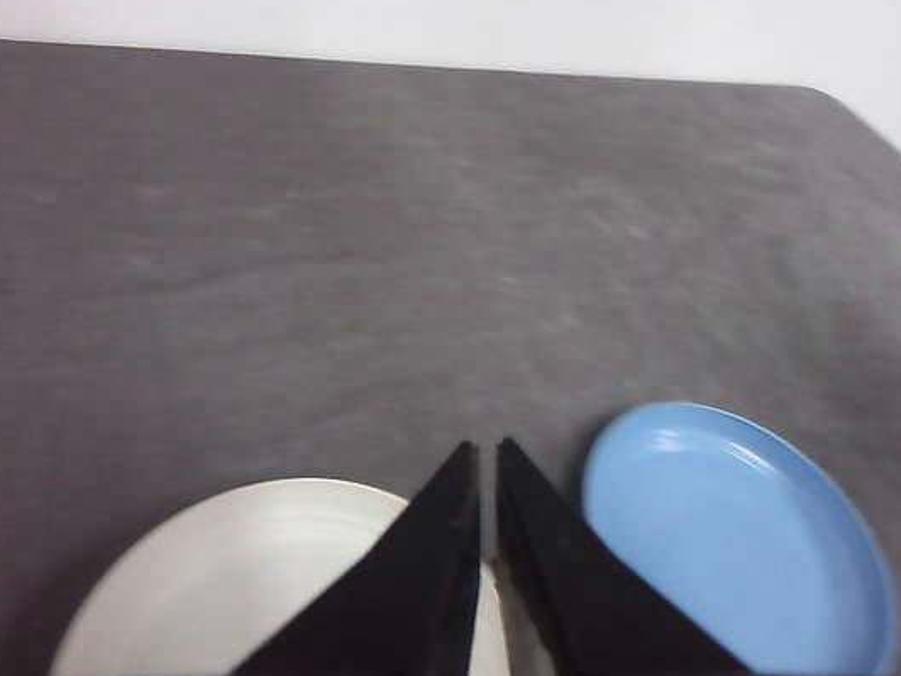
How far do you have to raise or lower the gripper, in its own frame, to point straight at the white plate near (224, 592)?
Move 20.1 cm down.
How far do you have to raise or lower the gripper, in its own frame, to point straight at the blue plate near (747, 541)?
Move 25.4 cm down.
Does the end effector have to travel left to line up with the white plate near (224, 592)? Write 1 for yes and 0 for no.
1
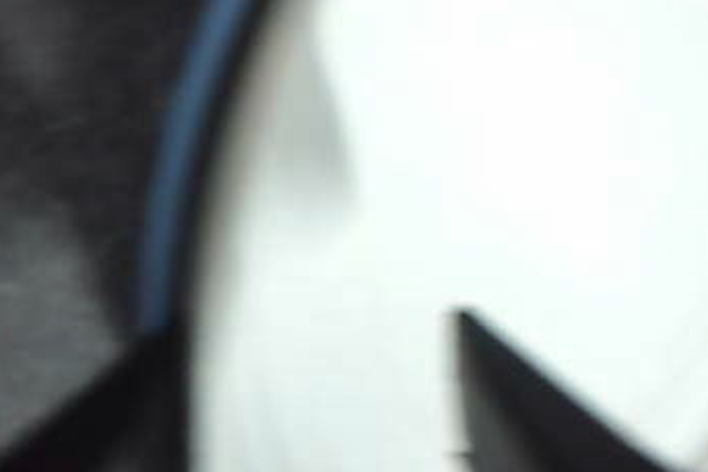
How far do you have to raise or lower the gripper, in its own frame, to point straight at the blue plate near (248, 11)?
Move 3.7 cm up.
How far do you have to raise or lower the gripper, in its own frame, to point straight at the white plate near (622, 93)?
Move 1.4 cm up.
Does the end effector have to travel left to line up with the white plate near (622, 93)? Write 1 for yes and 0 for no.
0
